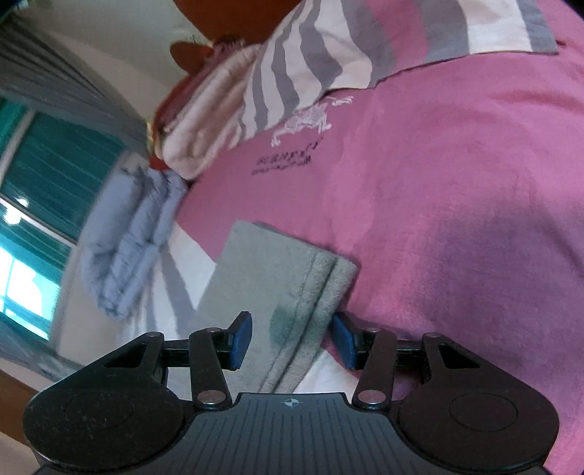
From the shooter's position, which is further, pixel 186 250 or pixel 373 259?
pixel 186 250

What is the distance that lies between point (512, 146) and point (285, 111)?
1.221 ft

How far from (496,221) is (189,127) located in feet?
2.631

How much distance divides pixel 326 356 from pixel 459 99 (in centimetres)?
18.8

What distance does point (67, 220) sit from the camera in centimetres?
128.9

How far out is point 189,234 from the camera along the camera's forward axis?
518 millimetres

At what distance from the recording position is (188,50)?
883 mm

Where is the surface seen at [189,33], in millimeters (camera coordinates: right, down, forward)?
(-419, -894, 774)

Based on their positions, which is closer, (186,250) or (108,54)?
(186,250)

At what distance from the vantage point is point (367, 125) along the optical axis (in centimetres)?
21.5

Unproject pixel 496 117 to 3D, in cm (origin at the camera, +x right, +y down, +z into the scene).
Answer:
(12.1, -8.0, 11.1)

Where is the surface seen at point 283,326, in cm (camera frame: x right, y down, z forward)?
(-0.5, 4.1, 14.7)

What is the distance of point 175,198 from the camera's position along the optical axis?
0.786 meters

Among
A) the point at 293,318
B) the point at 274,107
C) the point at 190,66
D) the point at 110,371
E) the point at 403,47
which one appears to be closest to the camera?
the point at 110,371

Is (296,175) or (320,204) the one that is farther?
(296,175)

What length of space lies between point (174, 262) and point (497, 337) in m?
0.541

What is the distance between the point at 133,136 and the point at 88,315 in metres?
1.188

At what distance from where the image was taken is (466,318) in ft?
0.312

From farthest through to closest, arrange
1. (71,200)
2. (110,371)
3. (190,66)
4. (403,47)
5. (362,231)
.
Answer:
1. (71,200)
2. (190,66)
3. (403,47)
4. (362,231)
5. (110,371)

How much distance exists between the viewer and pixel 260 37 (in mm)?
667

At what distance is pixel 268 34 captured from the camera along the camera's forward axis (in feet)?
2.116

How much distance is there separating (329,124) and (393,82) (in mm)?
87

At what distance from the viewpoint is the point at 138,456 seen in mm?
33
